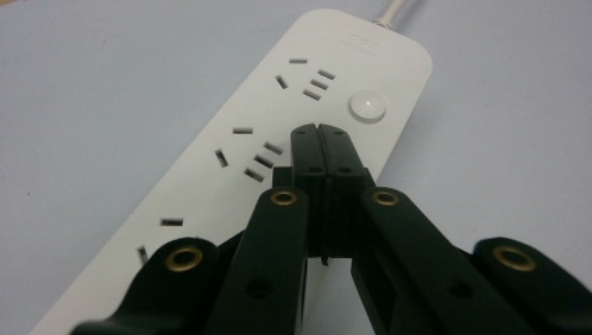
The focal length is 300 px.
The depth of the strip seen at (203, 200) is 11 cm.
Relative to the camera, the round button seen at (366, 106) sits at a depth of 13 cm.
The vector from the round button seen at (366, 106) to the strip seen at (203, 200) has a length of 8 cm.
